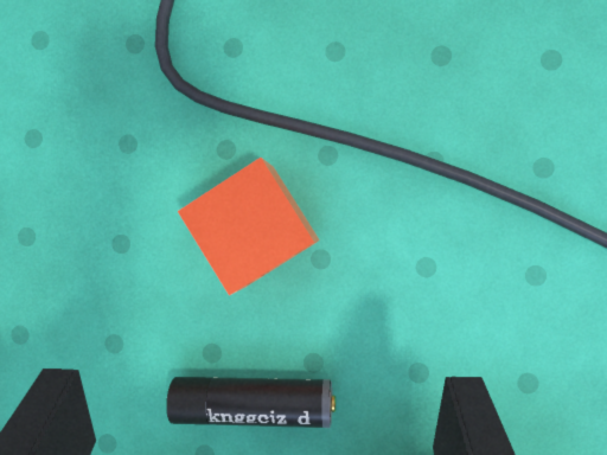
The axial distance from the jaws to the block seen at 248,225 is fifty millimetres.
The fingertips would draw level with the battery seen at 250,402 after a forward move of thirty-three millimetres.
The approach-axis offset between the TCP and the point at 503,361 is forty-five millimetres.
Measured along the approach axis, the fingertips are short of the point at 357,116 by eighty-six millimetres.
